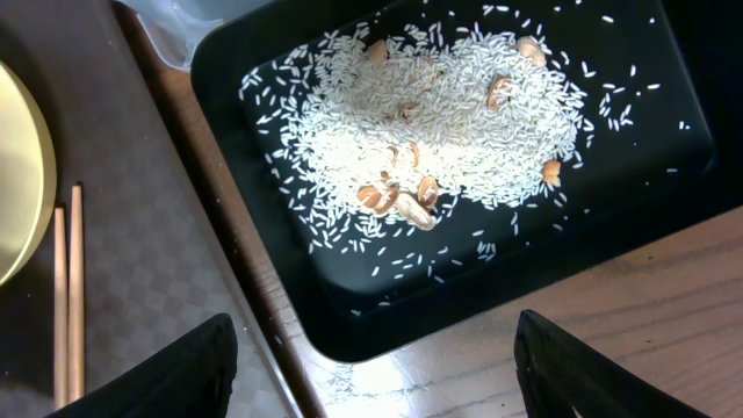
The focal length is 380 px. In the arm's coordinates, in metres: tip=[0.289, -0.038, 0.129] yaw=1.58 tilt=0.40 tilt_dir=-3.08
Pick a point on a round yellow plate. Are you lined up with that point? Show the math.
Round yellow plate: pixel (27, 151)
Spot straight below the gripper: (374, 257)
Gap right in the image ~ -0.212 m
Gap up in the image ~ 0.063 m
Image right, in the arm's axes = (cos(yaw), sin(yaw)) = (cos(1.58), sin(1.58)) = (-0.009, 1.000)
Image up, in the arm's axes = (-sin(yaw), cos(yaw)) = (-1.000, -0.009)
Move = gap right * image right + gap up * image up = -0.212 * (-0.009, 1.000) + 0.063 * (-1.000, -0.009) = (-0.061, -0.213) m
New position = tip + move = (0.289, -0.038) + (-0.061, -0.213) = (0.228, -0.251) m
Distance to move = sqrt((-0.061)**2 + (-0.213)**2) = 0.222 m
Lined up (within 0.02 m)? 0.222 >= 0.02, so no
